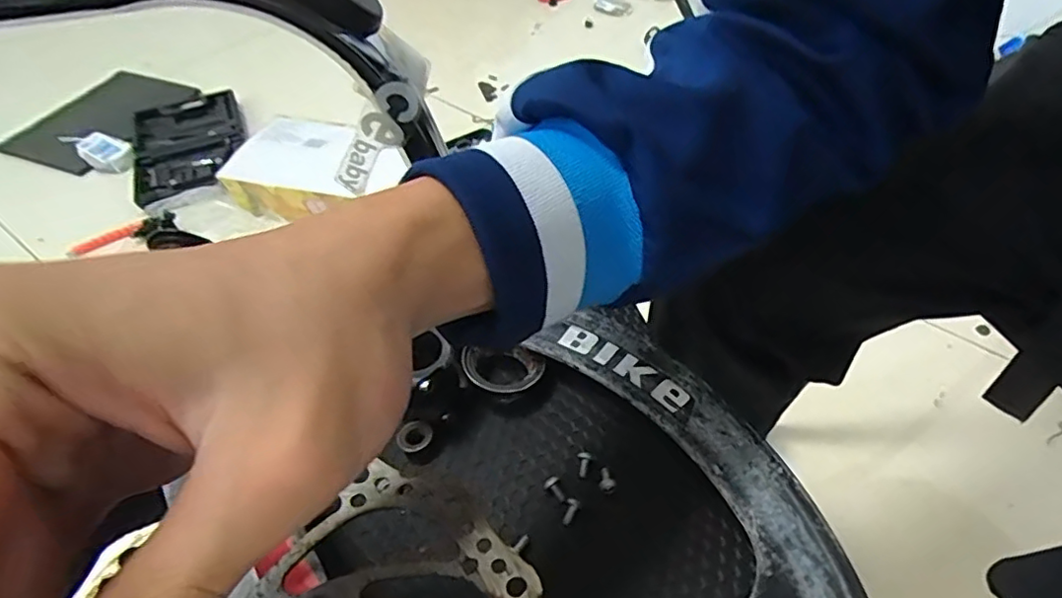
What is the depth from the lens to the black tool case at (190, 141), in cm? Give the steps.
Opposite edges: (133, 161), (247, 133)
True span parallel to the image plane ≈ 23.2 cm
Apparent span = √((247 - 133)² + (161 - 133)²) = 117 px
Focal length ≈ 590 px
Depth = focal length · true span / apparent span = 590 · 23.2 / 117 = 117.0 cm
